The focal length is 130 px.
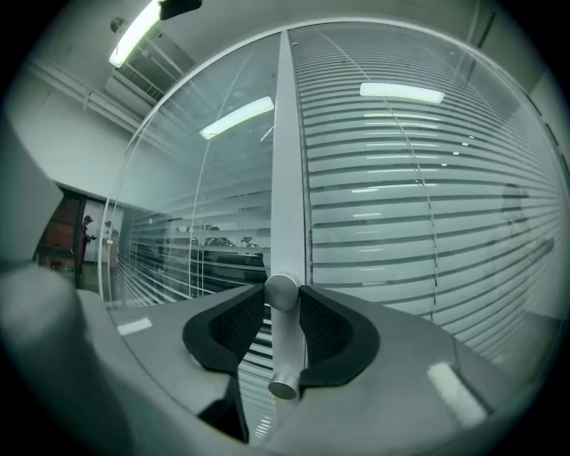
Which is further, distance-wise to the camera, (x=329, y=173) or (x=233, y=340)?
(x=329, y=173)

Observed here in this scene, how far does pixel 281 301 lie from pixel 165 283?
0.945ft

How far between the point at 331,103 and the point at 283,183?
7.56 inches

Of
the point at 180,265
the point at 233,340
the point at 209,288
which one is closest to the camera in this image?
the point at 233,340

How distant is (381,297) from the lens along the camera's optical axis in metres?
0.117

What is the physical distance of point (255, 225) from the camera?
170mm

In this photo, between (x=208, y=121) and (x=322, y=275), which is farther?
(x=208, y=121)

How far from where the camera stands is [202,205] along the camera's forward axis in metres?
0.210

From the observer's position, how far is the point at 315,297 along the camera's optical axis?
8.0cm

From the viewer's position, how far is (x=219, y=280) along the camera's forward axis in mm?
176

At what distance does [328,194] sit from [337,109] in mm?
158

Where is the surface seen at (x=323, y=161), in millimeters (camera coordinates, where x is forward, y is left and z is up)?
(167, -52, 85)

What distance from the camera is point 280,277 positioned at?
11.0cm

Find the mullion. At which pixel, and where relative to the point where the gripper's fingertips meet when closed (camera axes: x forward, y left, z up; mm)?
(287, 159), offset (29, -9, 123)

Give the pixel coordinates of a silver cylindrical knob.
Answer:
(283,386)

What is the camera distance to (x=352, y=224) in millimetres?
143

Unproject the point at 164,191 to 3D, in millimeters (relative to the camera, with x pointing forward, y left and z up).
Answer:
(272, 311, 88)

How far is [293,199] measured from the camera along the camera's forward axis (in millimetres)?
126

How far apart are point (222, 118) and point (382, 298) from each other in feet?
1.416
